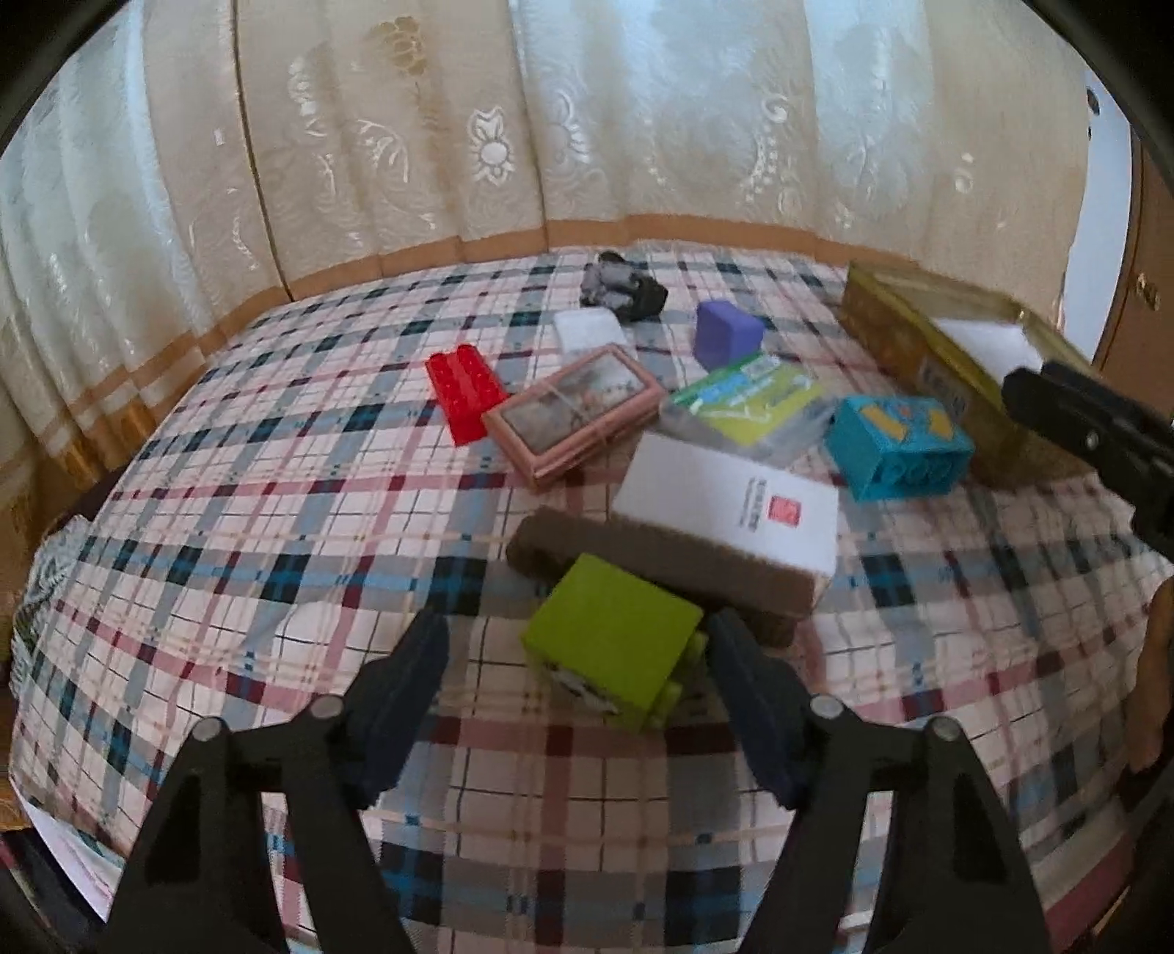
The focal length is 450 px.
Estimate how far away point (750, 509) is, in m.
0.14
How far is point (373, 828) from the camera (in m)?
0.10
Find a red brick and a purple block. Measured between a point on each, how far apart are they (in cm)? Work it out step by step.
Red brick: at (467, 393), depth ≈ 20.9 cm
Purple block: at (727, 335), depth ≈ 20.8 cm
Offset across the image ≈ 13.4 cm
Depth offset = 20.9 − 20.8 = 0.1 cm
Straight-line distance = √(offset across the image² + depth offset²) = √(13.4² + 0.1²) = 13.4 cm
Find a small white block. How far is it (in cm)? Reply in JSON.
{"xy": [588, 327], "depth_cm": 23.6}
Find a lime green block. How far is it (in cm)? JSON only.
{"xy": [613, 646], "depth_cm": 10.7}
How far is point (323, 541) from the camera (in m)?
0.17
